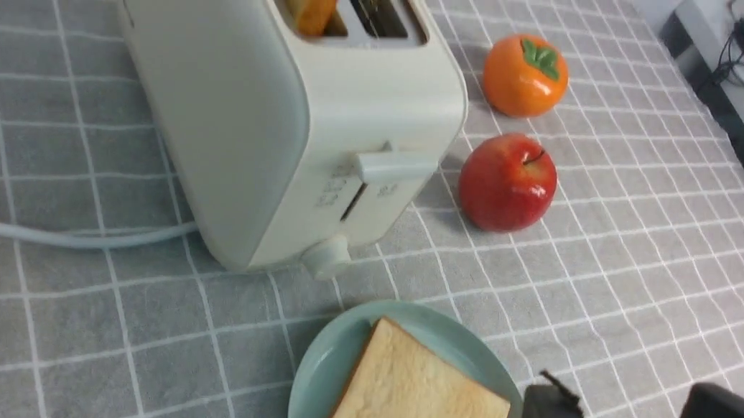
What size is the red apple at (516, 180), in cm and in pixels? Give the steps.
Real size ≈ 8.1 cm
Opposite edges: (459, 193), (556, 172)
Apparent size = √((556 − 459)² + (193 − 172)²) = 99 px
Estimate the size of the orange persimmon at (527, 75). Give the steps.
Real size ≈ 8.5 cm
Opposite edges: (483, 75), (568, 75)
Apparent size = 568 − 483 = 85 px
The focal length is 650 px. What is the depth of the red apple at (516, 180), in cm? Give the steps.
Depth = focal length × real size ÷ apparent size = 650 × 8.1 ÷ 99 = 53.2 cm
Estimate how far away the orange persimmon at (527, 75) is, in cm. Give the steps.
Depth = focal length × real size ÷ apparent size = 650 × 8.5 ÷ 85 = 65.0 cm
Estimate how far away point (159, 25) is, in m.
0.396
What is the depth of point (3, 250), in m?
0.369
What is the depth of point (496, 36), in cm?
72.3
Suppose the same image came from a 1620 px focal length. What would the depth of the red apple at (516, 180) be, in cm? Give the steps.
Depth = focal length × real size ÷ apparent size = 1620 × 8.1 ÷ 99 = 132.5 cm
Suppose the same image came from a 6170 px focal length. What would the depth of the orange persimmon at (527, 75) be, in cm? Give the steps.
Depth = focal length × real size ÷ apparent size = 6170 × 8.5 ÷ 85 = 617.0 cm
